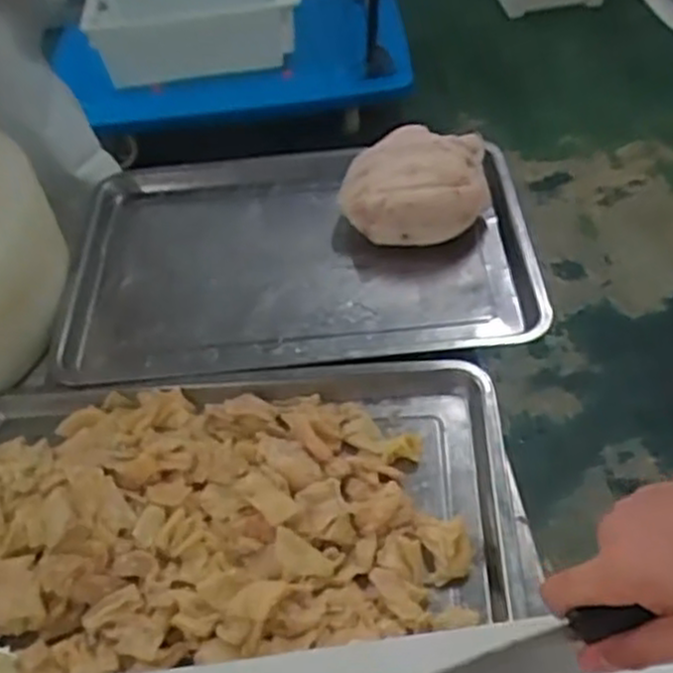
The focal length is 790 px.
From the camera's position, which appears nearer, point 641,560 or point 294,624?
point 641,560

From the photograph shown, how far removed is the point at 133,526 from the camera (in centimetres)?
61.4

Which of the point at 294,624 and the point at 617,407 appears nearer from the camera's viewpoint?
the point at 294,624

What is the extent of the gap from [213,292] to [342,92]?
6.818 ft

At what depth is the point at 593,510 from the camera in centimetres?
148.0

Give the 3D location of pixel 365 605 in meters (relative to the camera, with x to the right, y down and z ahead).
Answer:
(0.022, 0.198, 0.578)

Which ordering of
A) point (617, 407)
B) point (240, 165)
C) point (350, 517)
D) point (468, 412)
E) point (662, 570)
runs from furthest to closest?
1. point (617, 407)
2. point (240, 165)
3. point (468, 412)
4. point (350, 517)
5. point (662, 570)

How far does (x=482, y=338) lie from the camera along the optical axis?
0.741 metres

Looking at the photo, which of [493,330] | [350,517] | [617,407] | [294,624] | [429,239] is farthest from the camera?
[617,407]

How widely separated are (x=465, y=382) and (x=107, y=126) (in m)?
2.367

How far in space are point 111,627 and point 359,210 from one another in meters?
0.483

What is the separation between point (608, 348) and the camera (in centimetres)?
180.7

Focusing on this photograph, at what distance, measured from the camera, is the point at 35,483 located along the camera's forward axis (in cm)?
65.0

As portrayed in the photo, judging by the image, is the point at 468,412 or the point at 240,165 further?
the point at 240,165

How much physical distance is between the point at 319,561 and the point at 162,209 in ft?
1.721

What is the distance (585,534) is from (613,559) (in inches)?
46.66

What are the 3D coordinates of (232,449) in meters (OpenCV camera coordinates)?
(-0.086, 0.094, 0.659)

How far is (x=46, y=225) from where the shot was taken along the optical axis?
859 mm

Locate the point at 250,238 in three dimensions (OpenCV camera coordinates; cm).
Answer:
(-9.9, -11.3, 92.7)

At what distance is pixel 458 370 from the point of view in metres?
0.711

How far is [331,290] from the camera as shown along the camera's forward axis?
0.833m

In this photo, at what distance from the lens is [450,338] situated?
0.754 meters

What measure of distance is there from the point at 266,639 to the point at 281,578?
4.5 centimetres
